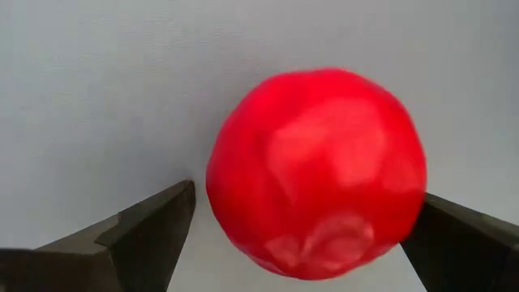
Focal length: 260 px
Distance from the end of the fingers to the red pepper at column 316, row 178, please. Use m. 0.051
